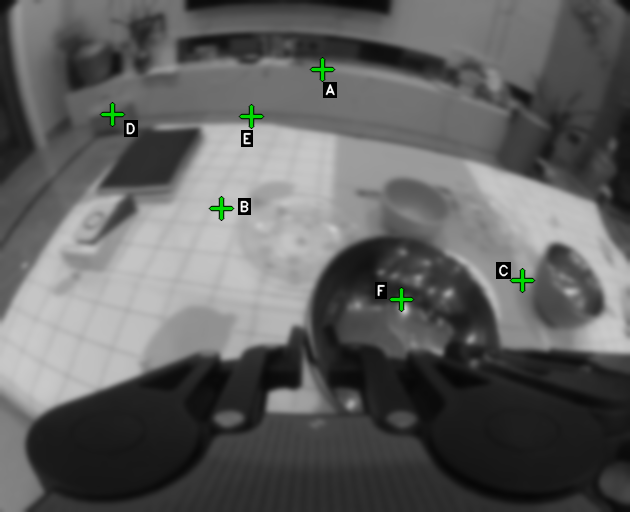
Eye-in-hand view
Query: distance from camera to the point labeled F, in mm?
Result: 188
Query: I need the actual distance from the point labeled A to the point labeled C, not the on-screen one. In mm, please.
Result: 1455
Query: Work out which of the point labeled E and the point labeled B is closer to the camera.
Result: point labeled B
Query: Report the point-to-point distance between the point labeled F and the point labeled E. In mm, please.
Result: 1617
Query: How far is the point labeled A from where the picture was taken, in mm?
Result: 1326
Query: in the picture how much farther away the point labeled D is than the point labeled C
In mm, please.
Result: 945
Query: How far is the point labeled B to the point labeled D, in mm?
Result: 1649
